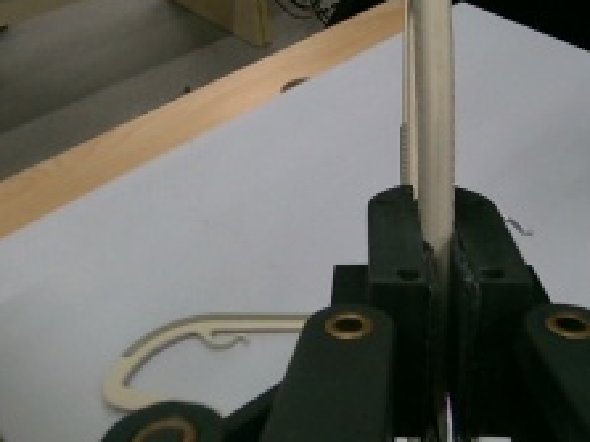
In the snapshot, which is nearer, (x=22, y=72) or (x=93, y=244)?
(x=93, y=244)

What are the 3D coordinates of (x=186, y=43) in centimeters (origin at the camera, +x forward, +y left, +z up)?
(186.8, 34.1, 57.1)

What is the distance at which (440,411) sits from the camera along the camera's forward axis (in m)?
0.086

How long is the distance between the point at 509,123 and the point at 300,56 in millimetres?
258

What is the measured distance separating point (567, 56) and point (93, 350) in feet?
1.747

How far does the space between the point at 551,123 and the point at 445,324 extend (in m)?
0.481

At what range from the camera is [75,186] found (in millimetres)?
519

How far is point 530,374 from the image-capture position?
67mm

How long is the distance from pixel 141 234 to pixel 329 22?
50.68 inches

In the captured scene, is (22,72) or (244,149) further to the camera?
(22,72)

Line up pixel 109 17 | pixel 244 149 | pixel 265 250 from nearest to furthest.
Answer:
pixel 265 250 → pixel 244 149 → pixel 109 17

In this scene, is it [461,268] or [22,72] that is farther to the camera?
[22,72]

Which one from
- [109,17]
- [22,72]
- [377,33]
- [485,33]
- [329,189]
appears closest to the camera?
[329,189]

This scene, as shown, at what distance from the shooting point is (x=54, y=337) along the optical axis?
0.388m

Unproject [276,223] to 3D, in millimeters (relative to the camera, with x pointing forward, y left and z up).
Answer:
(443, 13, -1)

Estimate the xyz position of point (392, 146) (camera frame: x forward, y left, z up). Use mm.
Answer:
(498, -87, 66)

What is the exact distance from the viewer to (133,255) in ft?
1.419

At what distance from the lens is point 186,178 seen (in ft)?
1.602

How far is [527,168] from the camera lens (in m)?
0.464

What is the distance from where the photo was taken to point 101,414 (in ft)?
1.137

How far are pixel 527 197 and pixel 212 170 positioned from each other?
0.260 meters

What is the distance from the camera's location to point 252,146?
1.679ft

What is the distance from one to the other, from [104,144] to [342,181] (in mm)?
238
